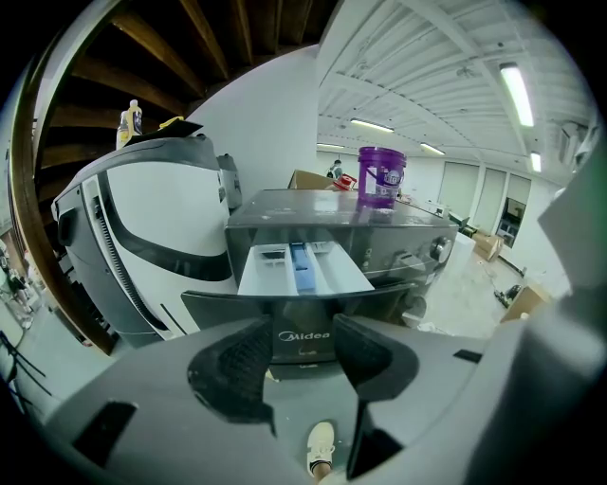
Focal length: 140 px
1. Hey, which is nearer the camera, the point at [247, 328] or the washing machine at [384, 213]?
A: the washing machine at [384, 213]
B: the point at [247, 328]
B
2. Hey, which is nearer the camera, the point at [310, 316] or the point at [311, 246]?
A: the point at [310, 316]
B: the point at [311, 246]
A
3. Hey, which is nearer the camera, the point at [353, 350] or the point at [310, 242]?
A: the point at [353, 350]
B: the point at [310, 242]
A
